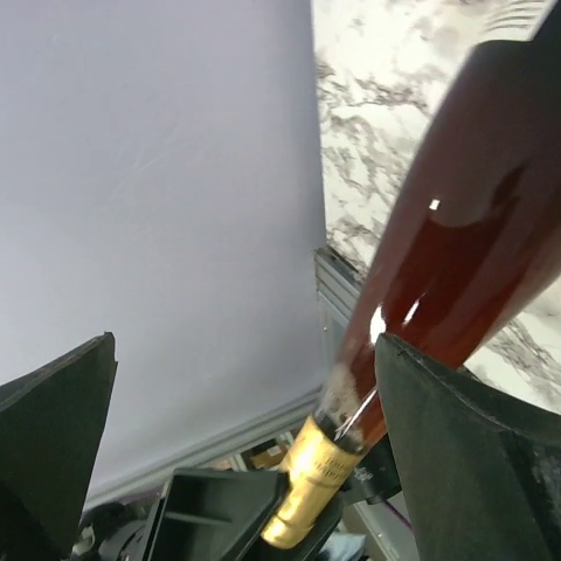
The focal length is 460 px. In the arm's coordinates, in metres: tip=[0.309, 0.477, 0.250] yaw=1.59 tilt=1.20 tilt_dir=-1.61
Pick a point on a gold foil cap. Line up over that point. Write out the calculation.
Gold foil cap: pixel (318, 466)
Where the gripper would land: (422, 284)
Gap right in the image ~ 0.021 m (as if seen from straight overhead; perspective puts the point's pixel left of the landing spot)
Gap up in the image ~ -0.074 m
Image right, in the arm's axes = (cos(yaw), sin(yaw)) = (cos(1.59), sin(1.59)) = (-0.019, 1.000)
Image up, in the arm's axes = (-sin(yaw), cos(yaw)) = (-1.000, -0.019)
Move = gap right * image right + gap up * image up = 0.021 * (-0.019, 1.000) + (-0.074) * (-1.000, -0.019) = (0.074, 0.022) m
Target = tip + move = (0.309, 0.477) + (0.074, 0.022) = (0.383, 0.499) m
Distance to move = sqrt(0.074**2 + 0.022**2) = 0.077 m
Already lined up (within 0.02 m)? 0.077 >= 0.02, so no
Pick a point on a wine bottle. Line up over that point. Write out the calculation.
Wine bottle: pixel (520, 175)
Where the gripper would land: (422, 284)
Gap right in the image ~ 0.003 m
Gap up in the image ~ 0.042 m
Image right, in the arm's axes = (cos(yaw), sin(yaw)) = (cos(1.59), sin(1.59)) = (-0.019, 1.000)
Image up, in the arm's axes = (-sin(yaw), cos(yaw)) = (-1.000, -0.019)
Move = gap right * image right + gap up * image up = 0.003 * (-0.019, 1.000) + 0.042 * (-1.000, -0.019) = (-0.042, 0.002) m
Target = tip + move = (0.309, 0.477) + (-0.042, 0.002) = (0.267, 0.479) m
Distance to move = sqrt((-0.042)**2 + 0.002**2) = 0.042 m
Already lined up (within 0.02 m)? 0.042 >= 0.02, so no
